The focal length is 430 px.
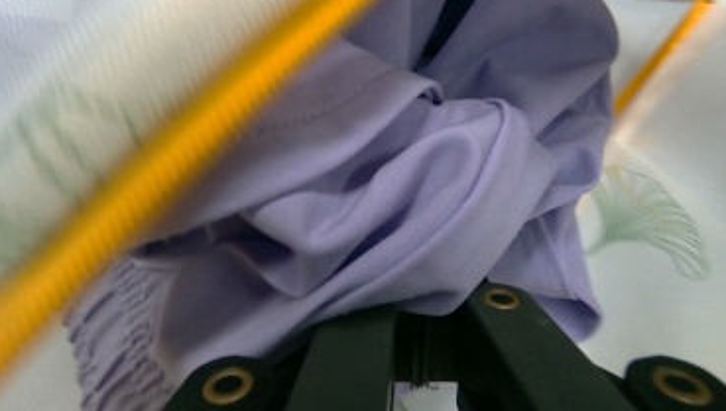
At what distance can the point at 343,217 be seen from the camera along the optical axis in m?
0.07

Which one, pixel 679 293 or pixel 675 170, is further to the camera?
pixel 675 170

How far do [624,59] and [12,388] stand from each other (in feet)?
0.84

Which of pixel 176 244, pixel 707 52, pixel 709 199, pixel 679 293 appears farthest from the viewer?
pixel 707 52

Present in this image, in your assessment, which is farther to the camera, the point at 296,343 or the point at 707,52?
the point at 707,52

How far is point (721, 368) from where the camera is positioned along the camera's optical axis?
125mm

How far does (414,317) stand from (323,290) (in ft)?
0.06

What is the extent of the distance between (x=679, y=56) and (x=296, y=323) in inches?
9.48

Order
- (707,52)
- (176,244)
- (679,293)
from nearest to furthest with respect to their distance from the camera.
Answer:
(176,244) → (679,293) → (707,52)

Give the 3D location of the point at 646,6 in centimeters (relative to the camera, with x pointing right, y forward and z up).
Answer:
(15.7, 23.5, 11.0)

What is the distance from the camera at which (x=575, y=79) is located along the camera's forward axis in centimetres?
9.6

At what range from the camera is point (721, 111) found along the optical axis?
0.19 m

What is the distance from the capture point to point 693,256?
146 millimetres

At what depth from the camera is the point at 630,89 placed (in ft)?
0.63

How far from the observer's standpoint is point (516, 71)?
3.85 inches

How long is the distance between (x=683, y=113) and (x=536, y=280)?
0.479 ft

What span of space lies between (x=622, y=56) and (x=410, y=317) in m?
0.20

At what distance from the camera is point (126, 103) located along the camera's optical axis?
2.25 inches

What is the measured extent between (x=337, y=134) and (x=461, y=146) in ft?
0.07

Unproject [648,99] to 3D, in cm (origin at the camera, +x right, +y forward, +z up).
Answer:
(12.8, 19.1, 4.8)

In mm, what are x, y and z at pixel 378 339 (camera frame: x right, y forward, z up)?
(2, 64, -20)

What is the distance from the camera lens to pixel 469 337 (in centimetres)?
7.1

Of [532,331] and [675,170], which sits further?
[675,170]
